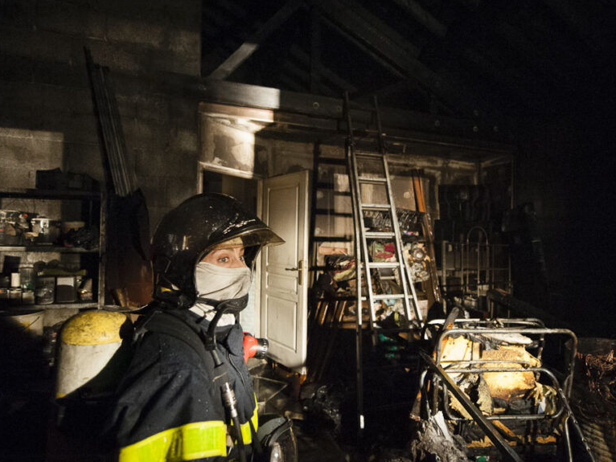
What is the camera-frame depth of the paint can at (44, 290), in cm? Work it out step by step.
Edges: (45, 276), (45, 304)
Real size parallel to the image plane ≈ 26.1 cm
Apparent size = 304 - 276 = 28 px
Focal length ≈ 380 px
Distance = focal length × real size / apparent size = 380 × 26.1 / 28 = 354.2 cm
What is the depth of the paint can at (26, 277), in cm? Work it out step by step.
Edges: (27, 264), (27, 290)
Real size parallel to the image plane ≈ 23.9 cm
Apparent size = 290 - 264 = 26 px
Distance = focal length × real size / apparent size = 380 × 23.9 / 26 = 349.3 cm
